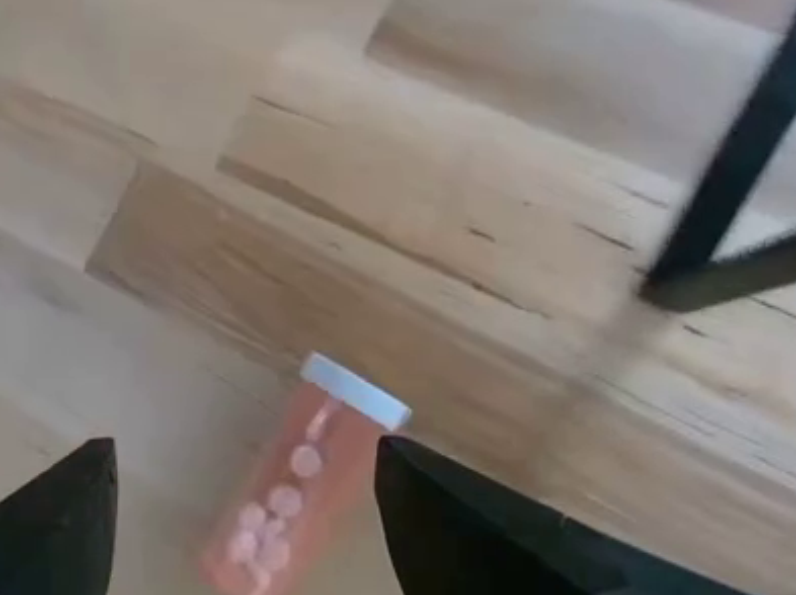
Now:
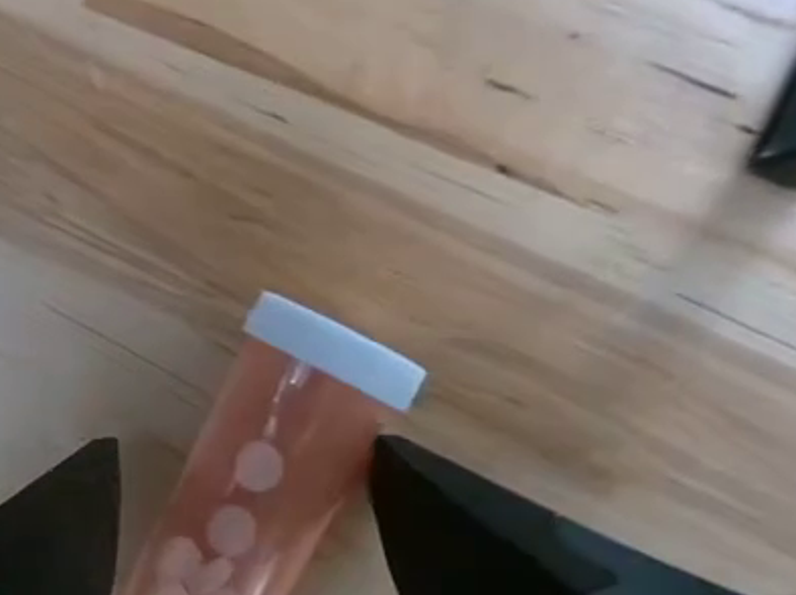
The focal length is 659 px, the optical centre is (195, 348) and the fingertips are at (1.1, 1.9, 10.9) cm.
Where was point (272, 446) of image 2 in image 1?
[314, 449]
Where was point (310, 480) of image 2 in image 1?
[339, 471]
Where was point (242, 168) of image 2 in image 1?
[310, 276]
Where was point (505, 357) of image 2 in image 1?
[475, 406]
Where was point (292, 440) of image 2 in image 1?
[328, 446]
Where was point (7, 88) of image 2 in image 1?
[166, 217]
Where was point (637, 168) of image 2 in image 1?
[565, 291]
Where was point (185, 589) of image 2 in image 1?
[254, 535]
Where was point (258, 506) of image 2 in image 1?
[303, 486]
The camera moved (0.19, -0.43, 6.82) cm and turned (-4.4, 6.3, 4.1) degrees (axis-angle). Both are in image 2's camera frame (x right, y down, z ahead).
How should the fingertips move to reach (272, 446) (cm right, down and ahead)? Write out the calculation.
Same point in image 1: (314, 449)
Lens distortion: small
Without the rotation = (314, 449) rotated by (4.4, -6.3, -4.1) degrees = (245, 391)
Parallax in y = 391 − 446 = -55 px
Pixels from centre = 391 − 348 = 43 px
Depth = (focal length × move down − pixels from centre × move ahead) ÷ parallax = (659 × (-0.43) − 43 × 6.82) ÷ (-55) = (-283.37 − 293.26) ÷ (-55) = -576.63 ÷ (-55) = 10.5 cm
Right of the camera = (x − centre x) × depth ÷ focal length = (272 − 195) × 10.5 ÷ 659 = 1.2 cm
Down from the camera = (y − centre y) × depth ÷ focal length = (446 − 348) × 10.5 ÷ 659 = 1.6 cm
Offset = (right, down, depth) − fingertips = (1.2, 1.6, 10.5) − (1.1, 1.9, 10.9) = (0.1, -0.3, -0.4) cm
Between the fingers? yes
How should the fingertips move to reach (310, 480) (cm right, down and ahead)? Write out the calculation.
Same point in image 1: (339, 471)
Lens distortion: small
Without the rotation = (339, 471) rotated by (4.4, -6.3, -4.1) degrees = (270, 410)
Parallax in y = 410 − 480 = -70 px
Pixels from centre = 410 − 348 = 62 px
Depth = (focal length × move down − pixels from centre × move ahead) ÷ parallax = (659 × (-0.43) − 62 × 6.82) ÷ (-70) = (-283.37 − 422.84) ÷ (-70) = -706.21 ÷ (-70) = 10.1 cm
Right of the camera = (x − centre x) × depth ÷ focal length = (310 − 195) × 10.1 ÷ 659 = 1.8 cm
Down from the camera = (y − centre y) × depth ÷ focal length = (480 − 348) × 10.1 ÷ 659 = 2.0 cm
Offset = (right, down, depth) − fingertips = (1.8, 2.0, 10.1) − (1.1, 1.9, 10.9) = (0.7, 0.1, -0.8) cm
Between the fingers? yes
